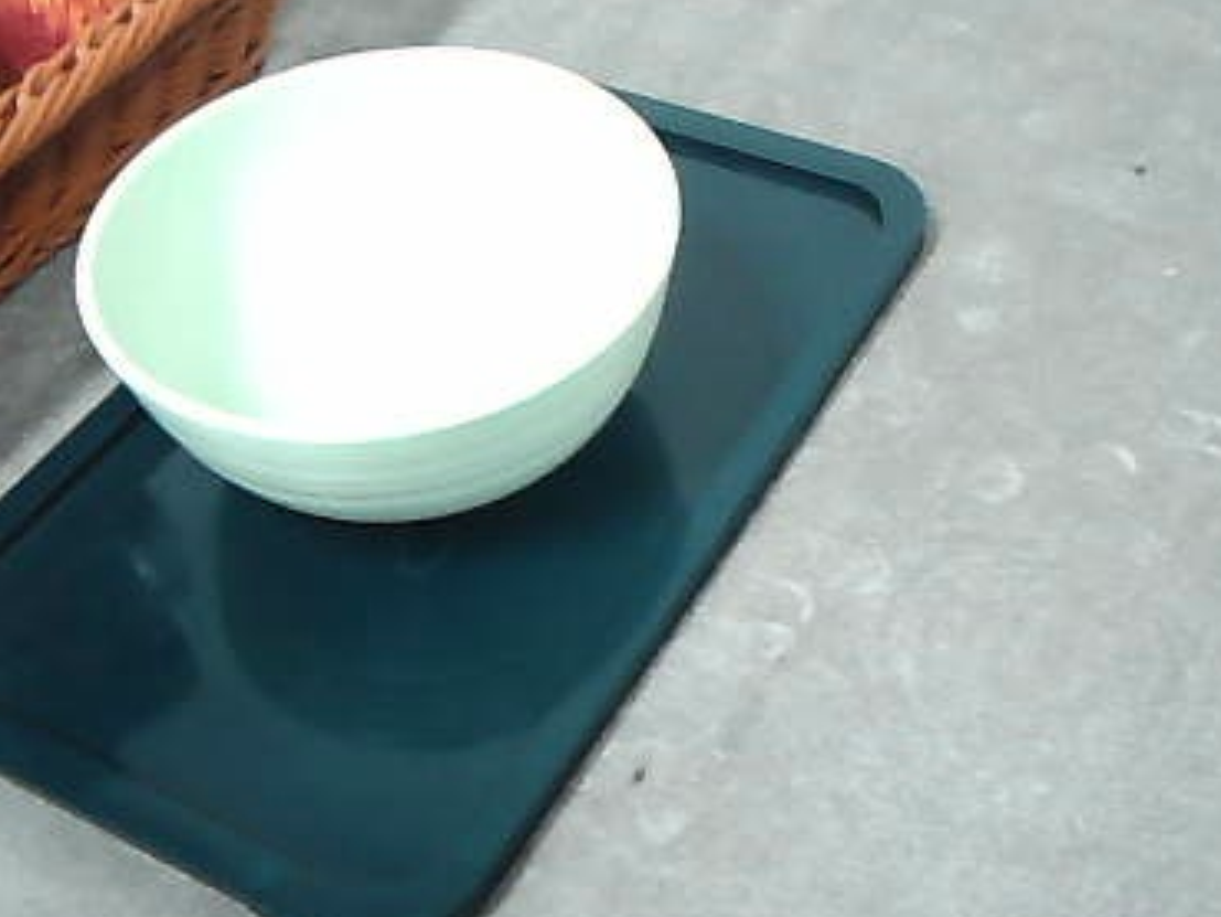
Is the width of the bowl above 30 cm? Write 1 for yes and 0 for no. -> 0
